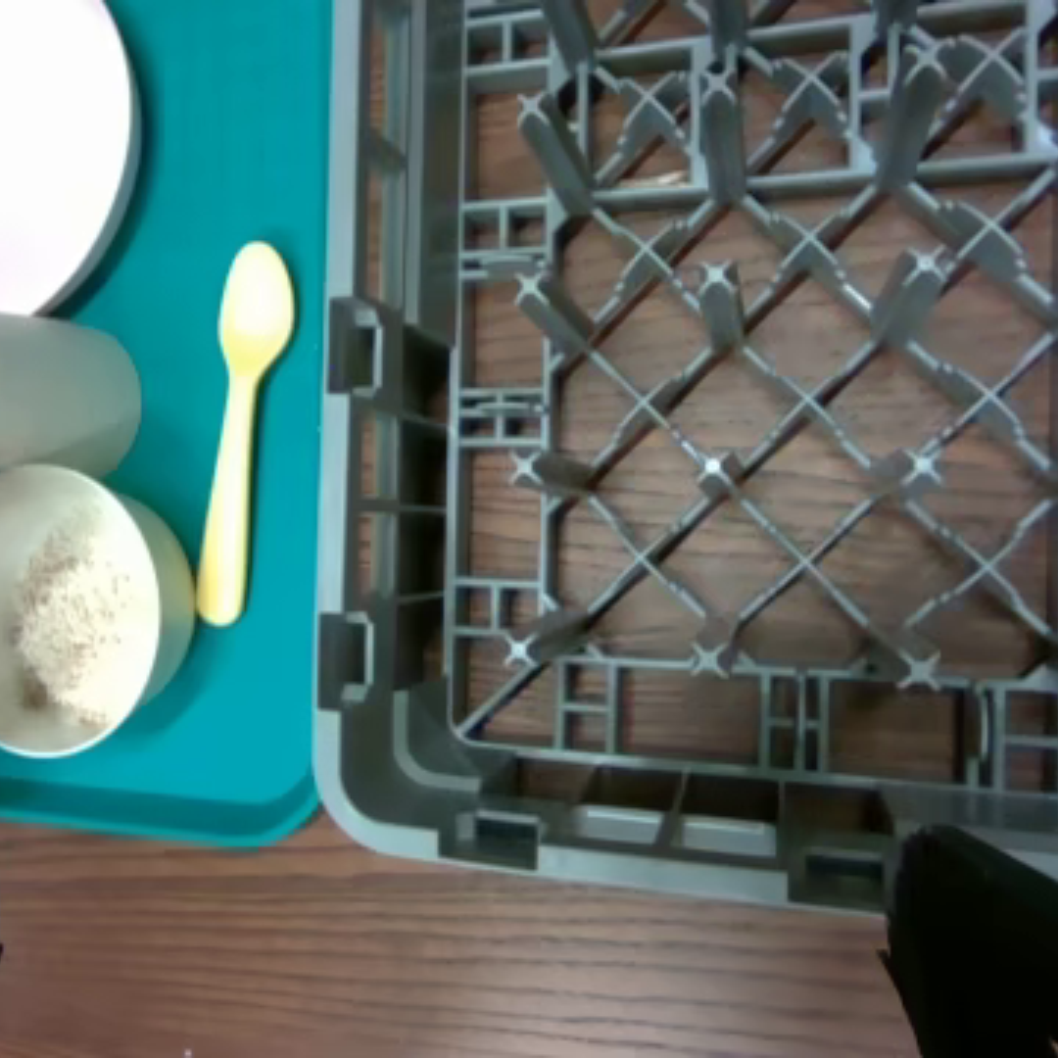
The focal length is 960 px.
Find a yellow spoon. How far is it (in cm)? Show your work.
Position in the image: (260, 304)
Opposite edges: (230, 620), (263, 245)
Apparent span = √((263 - 230)² + (620 - 245)²) = 376 px
Actual span ≈ 15.7 cm
Depth = focal length × actual span / apparent span = 960 × 15.7 / 376 = 40.1 cm
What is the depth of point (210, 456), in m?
0.415
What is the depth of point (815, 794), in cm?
31.6
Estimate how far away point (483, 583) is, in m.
0.357
